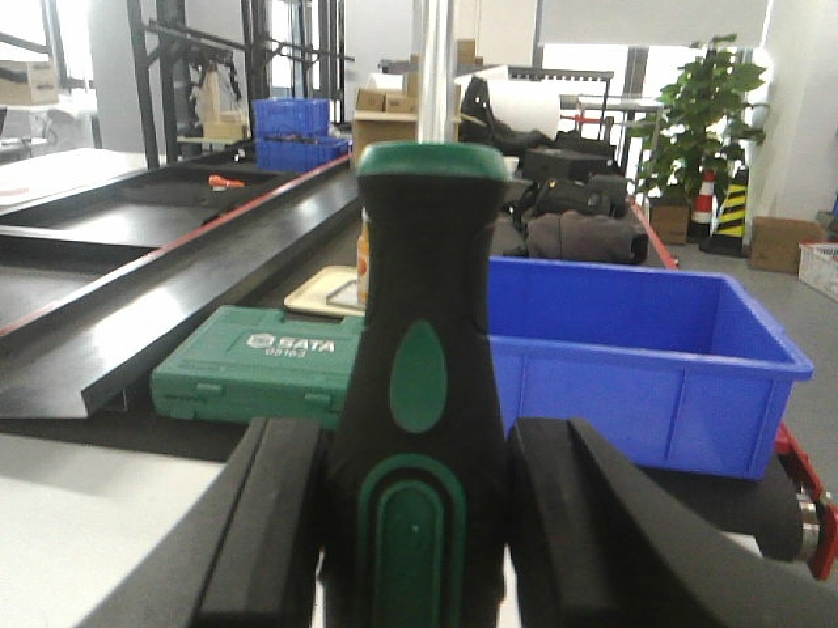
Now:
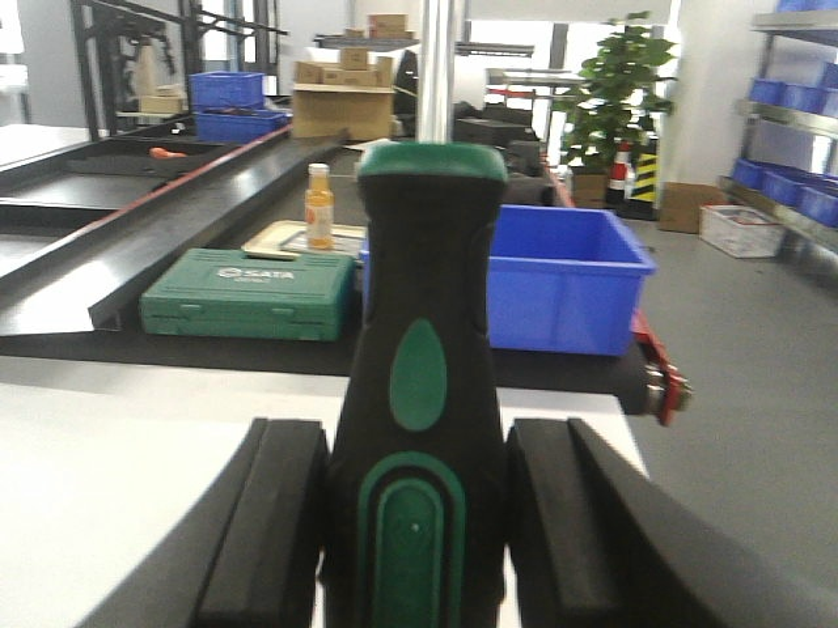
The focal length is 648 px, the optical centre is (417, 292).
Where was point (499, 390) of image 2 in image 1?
hidden
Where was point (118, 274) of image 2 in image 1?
[139, 334]
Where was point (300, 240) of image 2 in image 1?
[351, 291]
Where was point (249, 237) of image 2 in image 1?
[294, 287]
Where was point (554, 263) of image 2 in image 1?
[674, 357]
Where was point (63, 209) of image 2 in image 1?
[106, 246]
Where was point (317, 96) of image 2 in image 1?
[379, 124]
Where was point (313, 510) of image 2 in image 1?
on the gripper
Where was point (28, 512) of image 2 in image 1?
out of view
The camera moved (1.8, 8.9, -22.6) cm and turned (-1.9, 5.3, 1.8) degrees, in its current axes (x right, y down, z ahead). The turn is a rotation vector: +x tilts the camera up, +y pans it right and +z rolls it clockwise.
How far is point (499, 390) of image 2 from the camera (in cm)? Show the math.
In image 1: hidden, so can't triangulate
Depth by eye ≈ 106.5 cm
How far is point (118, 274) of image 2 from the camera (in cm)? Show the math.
In image 1: (139, 334)
Lens distortion: small
With the camera's turn undone = (139, 334) rotated by (1.9, -5.3, -1.8) degrees = (67, 324)
Shift in x = 67 - 118 = -51 px
Pixels from centre = 67 - 417 = -350 px
Depth = (focal length × move right - pixels from centre × move ahead) / shift = (648 × 1.8 - (-350) × (-22.6)) / (-51) = (1166.4 - 7910) / (-51) = -6743.6 / (-51) = 132.2 cm
